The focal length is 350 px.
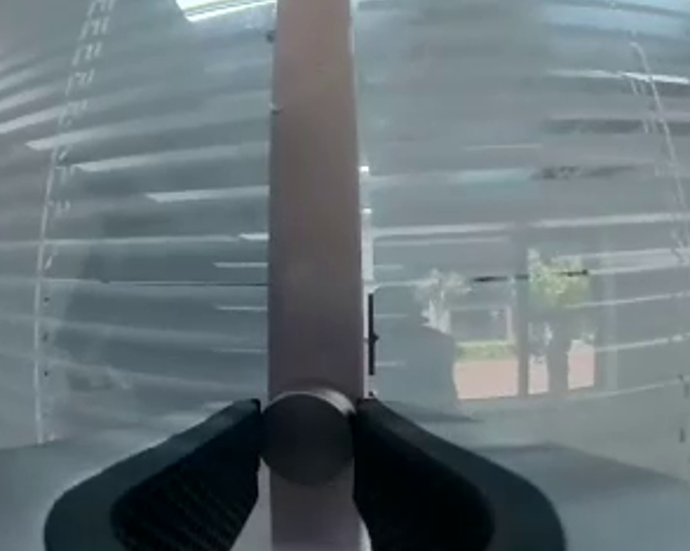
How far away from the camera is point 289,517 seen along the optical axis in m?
0.12

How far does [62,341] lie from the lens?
0.620 ft

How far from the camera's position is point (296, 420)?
10.7cm

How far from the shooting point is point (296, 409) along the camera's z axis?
0.11 metres

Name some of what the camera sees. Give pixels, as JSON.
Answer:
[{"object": "white horizontal-slat window blinds", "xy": [623, 113]}]

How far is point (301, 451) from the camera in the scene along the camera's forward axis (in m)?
0.11
